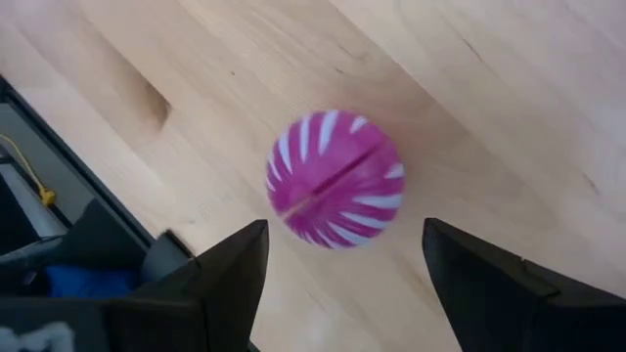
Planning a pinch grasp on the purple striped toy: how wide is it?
51 mm

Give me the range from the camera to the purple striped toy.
108 mm

